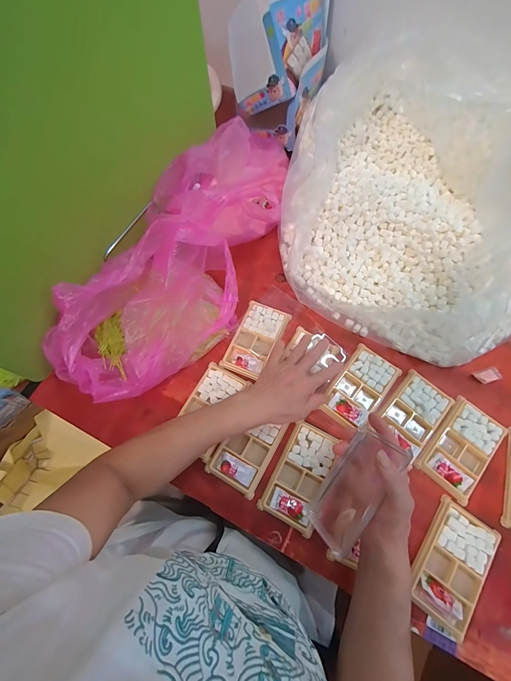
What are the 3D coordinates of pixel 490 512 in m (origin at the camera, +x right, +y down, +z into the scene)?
(0.328, 0.240, 0.416)

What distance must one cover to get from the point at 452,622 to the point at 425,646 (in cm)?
79.1

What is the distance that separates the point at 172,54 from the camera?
48.5 centimetres

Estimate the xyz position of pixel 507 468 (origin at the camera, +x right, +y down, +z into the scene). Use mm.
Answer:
(368, 187, 437)

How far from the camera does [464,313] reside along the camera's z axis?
495 mm

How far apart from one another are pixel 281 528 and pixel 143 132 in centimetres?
66.4

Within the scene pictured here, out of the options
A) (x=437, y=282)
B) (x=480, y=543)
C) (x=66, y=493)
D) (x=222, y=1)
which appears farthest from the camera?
(x=222, y=1)

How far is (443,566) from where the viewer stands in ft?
1.276

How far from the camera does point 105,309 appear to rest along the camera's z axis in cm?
46.5

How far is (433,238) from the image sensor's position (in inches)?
20.95

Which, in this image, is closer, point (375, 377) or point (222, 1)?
point (375, 377)

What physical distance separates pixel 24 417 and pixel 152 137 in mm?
869

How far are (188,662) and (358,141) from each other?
0.822 m

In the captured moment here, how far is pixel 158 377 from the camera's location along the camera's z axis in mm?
465

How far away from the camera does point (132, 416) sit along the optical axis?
0.481 meters

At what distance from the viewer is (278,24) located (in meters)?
0.538

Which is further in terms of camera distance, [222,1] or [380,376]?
[222,1]

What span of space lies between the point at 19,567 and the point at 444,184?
0.851 metres

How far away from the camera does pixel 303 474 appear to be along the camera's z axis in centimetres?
43.4

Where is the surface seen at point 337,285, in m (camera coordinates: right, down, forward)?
(0.150, -0.101, 0.545)

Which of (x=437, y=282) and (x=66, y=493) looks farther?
(x=437, y=282)

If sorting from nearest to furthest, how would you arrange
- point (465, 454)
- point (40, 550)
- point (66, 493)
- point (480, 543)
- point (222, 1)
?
point (40, 550)
point (66, 493)
point (480, 543)
point (465, 454)
point (222, 1)

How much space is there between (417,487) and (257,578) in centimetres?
25.8
